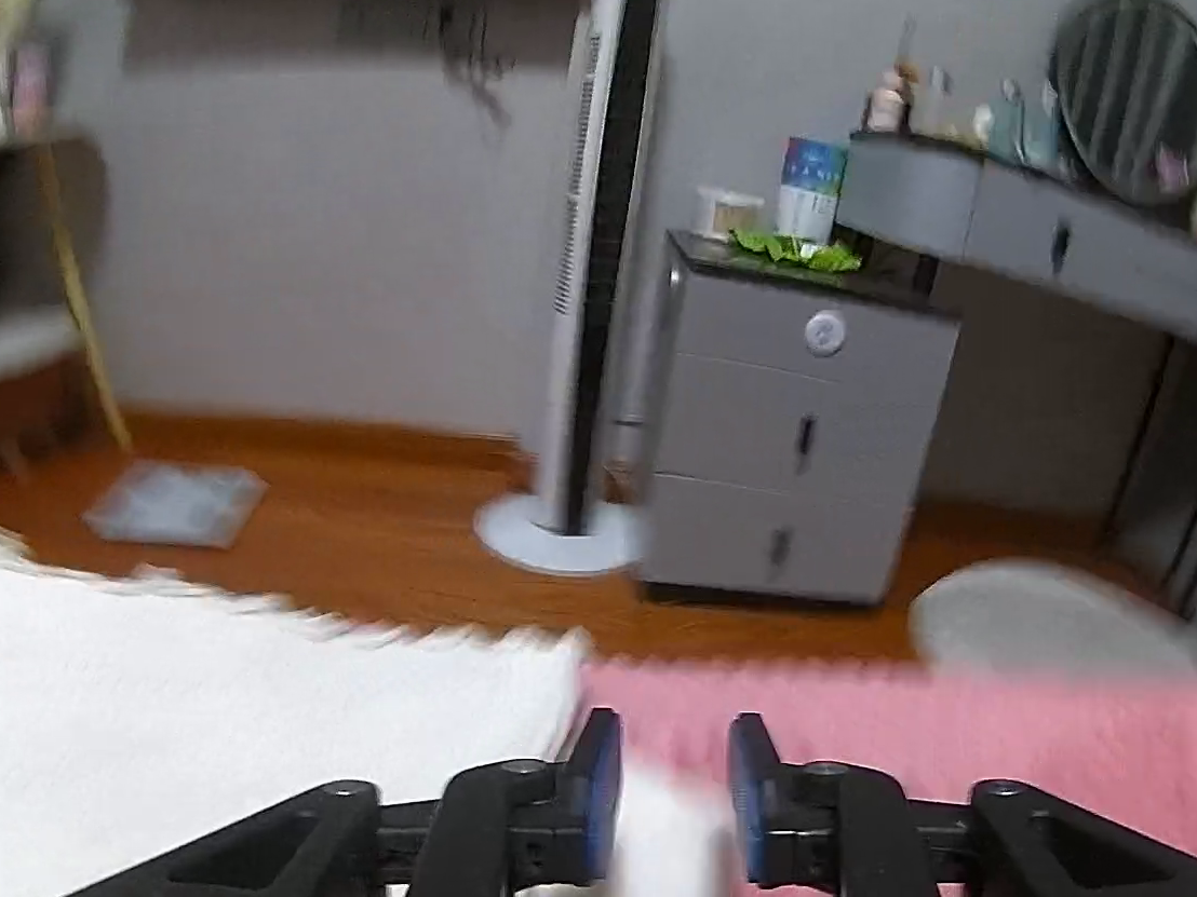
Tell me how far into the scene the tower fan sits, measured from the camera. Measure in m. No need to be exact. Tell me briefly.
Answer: Its depth is about 1.4m.
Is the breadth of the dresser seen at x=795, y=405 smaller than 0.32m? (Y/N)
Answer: N
